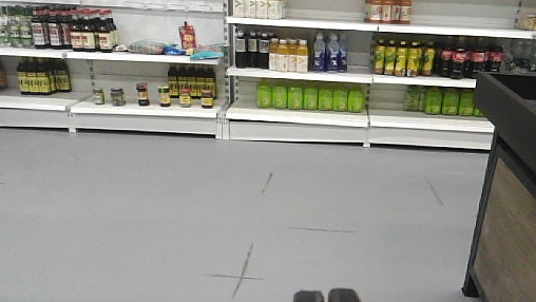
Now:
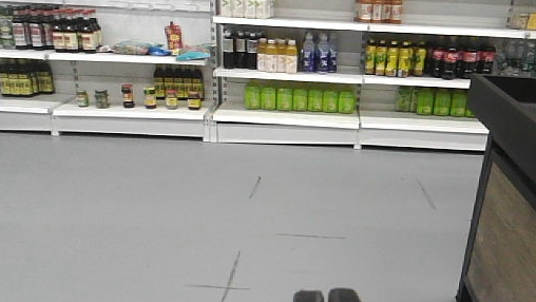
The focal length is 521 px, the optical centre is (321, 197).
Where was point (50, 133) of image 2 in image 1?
[67, 130]
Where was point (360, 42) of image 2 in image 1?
[369, 42]
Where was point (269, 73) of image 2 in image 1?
[280, 72]
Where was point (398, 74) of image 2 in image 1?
[407, 74]
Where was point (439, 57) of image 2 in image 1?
[447, 57]
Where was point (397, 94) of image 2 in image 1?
[406, 93]
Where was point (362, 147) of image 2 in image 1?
[371, 145]
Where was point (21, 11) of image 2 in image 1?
[40, 11]
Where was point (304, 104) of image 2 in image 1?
[314, 102]
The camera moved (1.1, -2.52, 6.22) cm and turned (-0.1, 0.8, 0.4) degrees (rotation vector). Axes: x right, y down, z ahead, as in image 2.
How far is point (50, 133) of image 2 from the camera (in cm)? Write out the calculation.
Match in image 1: (67, 130)
Lens distortion: small
With the camera's turn undone = (67, 130) rotated by (0.1, -0.8, -0.4) degrees = (57, 130)
Parallax in x = 57 − 50 = 7 px, too small to triangulate
Depth ≈ 312.3 cm
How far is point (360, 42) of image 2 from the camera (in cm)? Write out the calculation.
Match in image 1: (369, 42)
Lens distortion: small
With the camera's turn undone = (369, 42) rotated by (0.1, -0.8, -0.4) degrees = (361, 41)
Parallax in x = 361 − 360 = 1 px, too small to triangulate
Depth ≈ 329.9 cm
